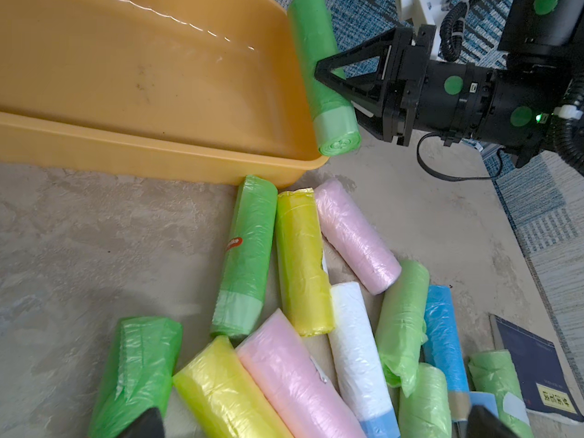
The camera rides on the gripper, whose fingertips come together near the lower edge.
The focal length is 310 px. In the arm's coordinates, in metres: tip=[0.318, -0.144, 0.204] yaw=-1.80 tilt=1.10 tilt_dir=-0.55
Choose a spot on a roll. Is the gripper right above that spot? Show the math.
Roll: at (314, 40)
Where the gripper would land: (184, 431)
Error right in the image ~ 0.028 m
Error up in the image ~ 0.310 m
Image right, in the arm's axes = (cos(yaw), sin(yaw)) = (cos(-1.80), sin(-1.80)) = (-0.227, -0.974)
Image up, in the arm's axes = (-sin(yaw), cos(yaw)) = (0.974, -0.227)
Move = error right * image right + error up * image up = 0.028 * (-0.227, -0.974) + 0.310 * (0.974, -0.227) = (0.296, -0.098) m
Target = tip + move = (0.318, -0.144) + (0.296, -0.098) = (0.614, -0.242) m
Distance to move = sqrt(0.296**2 + (-0.098)**2) = 0.312 m
Lined up (within 0.02 m)? 0.312 >= 0.02, so no
